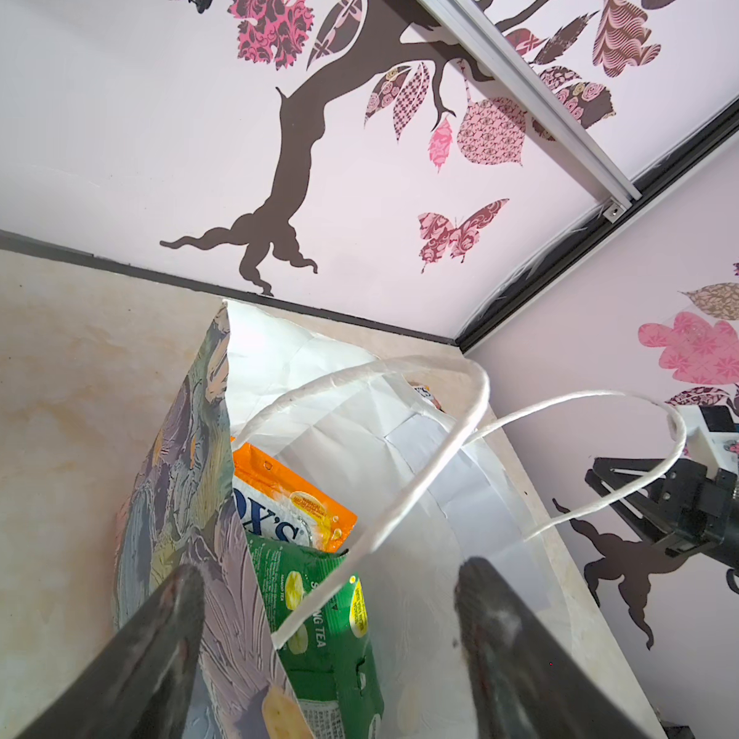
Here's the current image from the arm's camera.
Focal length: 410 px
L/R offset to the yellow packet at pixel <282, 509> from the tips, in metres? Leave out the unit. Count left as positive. 0.027
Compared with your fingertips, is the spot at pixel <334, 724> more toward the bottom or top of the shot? Bottom
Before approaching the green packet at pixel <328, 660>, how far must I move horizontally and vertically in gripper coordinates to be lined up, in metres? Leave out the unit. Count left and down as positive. -0.001, 0.135
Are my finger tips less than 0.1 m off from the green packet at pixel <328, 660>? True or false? False
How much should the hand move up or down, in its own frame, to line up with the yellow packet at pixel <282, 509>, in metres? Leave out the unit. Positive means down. 0.113
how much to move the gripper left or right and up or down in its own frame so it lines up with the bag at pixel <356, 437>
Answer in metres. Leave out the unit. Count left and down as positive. -0.024, 0.108
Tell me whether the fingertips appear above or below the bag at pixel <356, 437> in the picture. Below
